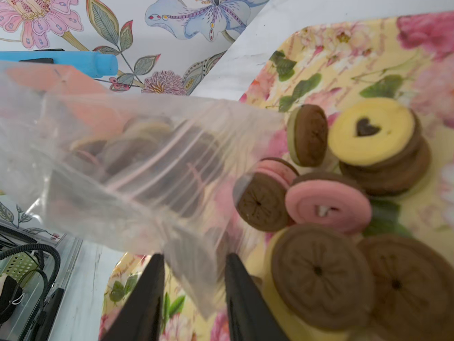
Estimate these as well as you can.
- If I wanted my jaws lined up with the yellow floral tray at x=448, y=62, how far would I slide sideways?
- 10.8 cm to the right
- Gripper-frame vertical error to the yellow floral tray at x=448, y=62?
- 7.2 cm up
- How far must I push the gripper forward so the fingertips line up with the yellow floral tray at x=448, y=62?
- 4.0 cm
